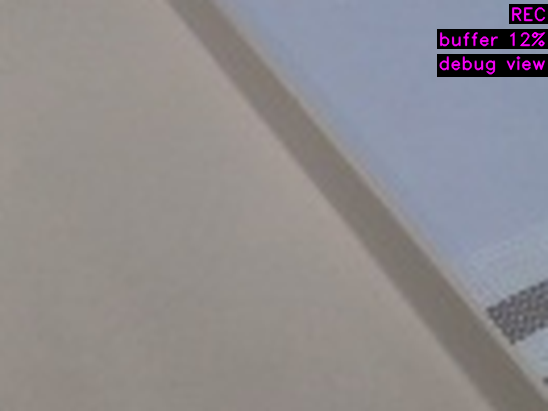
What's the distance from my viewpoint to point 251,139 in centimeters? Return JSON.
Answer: {"answer_cm": 26.4}
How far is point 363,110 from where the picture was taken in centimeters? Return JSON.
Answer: {"answer_cm": 28.5}
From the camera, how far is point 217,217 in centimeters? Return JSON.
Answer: {"answer_cm": 24.4}
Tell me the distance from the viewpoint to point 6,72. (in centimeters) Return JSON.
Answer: {"answer_cm": 26.3}
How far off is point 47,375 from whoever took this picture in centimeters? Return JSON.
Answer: {"answer_cm": 20.7}
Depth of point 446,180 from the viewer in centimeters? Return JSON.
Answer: {"answer_cm": 27.3}
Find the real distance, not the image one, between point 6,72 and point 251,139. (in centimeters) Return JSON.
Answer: {"answer_cm": 7.6}
